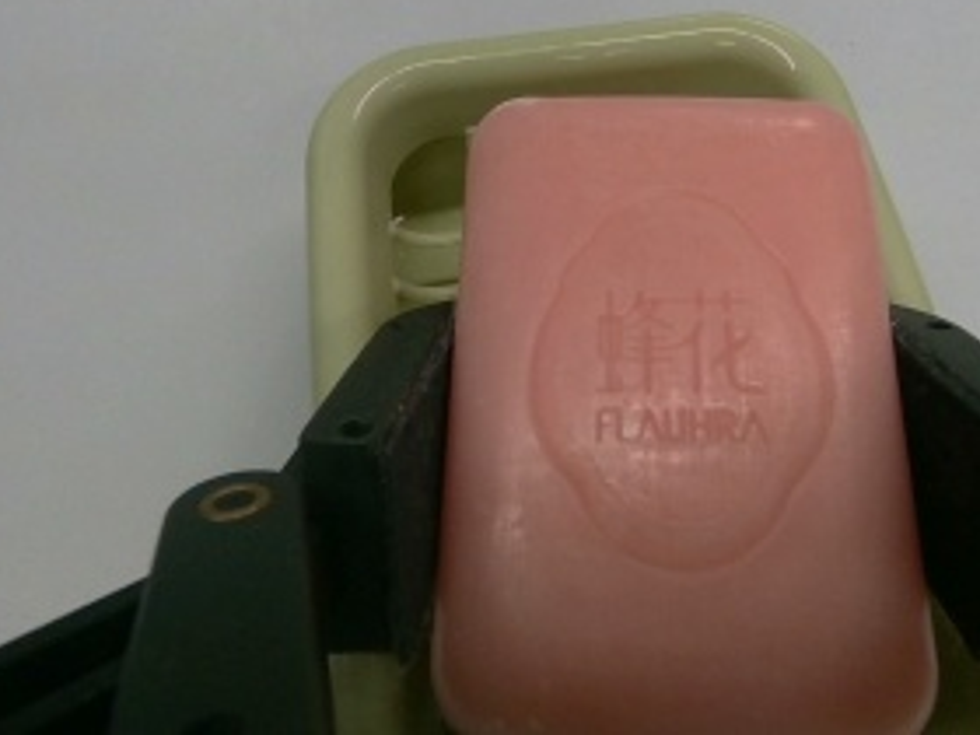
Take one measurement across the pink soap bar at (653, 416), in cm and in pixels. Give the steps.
Actual size ≈ 4.5 cm
Edges: (453, 416), (897, 416)
Size in pixels = 897 − 453 = 444 px
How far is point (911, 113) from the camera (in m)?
0.156
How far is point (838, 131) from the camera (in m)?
0.086
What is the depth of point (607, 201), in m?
0.080
